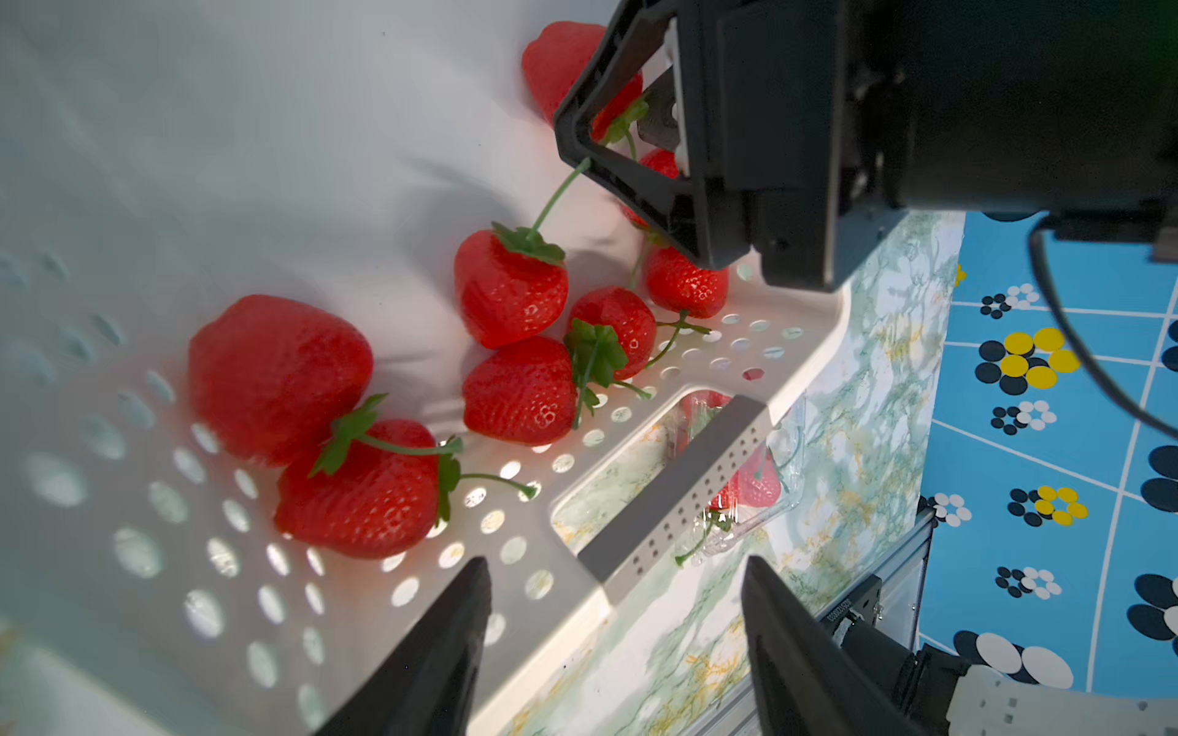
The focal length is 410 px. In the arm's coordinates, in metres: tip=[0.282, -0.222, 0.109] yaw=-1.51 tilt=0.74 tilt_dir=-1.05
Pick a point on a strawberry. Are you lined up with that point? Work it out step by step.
Strawberry: pixel (280, 364)
Where the gripper would land, going straight down: (472, 458)
Gap right in the picture ≈ -0.054 m
Gap up in the picture ≈ 0.043 m
Picture right, in the arm's axes = (cos(yaw), sin(yaw)) = (cos(-1.51), sin(-1.51)) = (0.061, -0.998)
Picture up, in the arm's axes = (-sin(yaw), cos(yaw)) = (0.998, 0.061)
Move = gap right * picture right + gap up * picture up = -0.054 * (0.061, -0.998) + 0.043 * (0.998, 0.061) = (0.040, 0.057) m
Target = tip + move = (0.282, -0.222) + (0.040, 0.057) = (0.322, -0.165) m
Distance to move = sqrt(0.040^2 + 0.057^2) = 0.070 m
Lined up (within 0.02 m)? 0.070 >= 0.02, so no
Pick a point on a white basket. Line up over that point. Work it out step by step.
White basket: pixel (230, 154)
Where the gripper would land, going straight down: (472, 458)
Gap right in the picture ≈ -0.059 m
Gap up in the picture ≈ 0.096 m
Picture right, in the arm's axes = (cos(yaw), sin(yaw)) = (cos(-1.51), sin(-1.51)) = (0.061, -0.998)
Picture up, in the arm's axes = (-sin(yaw), cos(yaw)) = (0.998, 0.061)
Move = gap right * picture right + gap up * picture up = -0.059 * (0.061, -0.998) + 0.096 * (0.998, 0.061) = (0.092, 0.065) m
Target = tip + move = (0.282, -0.222) + (0.092, 0.065) = (0.374, -0.157) m
Distance to move = sqrt(0.092^2 + 0.065^2) = 0.113 m
Lined up before moving (within 0.02 m)? 0.113 >= 0.02, so no
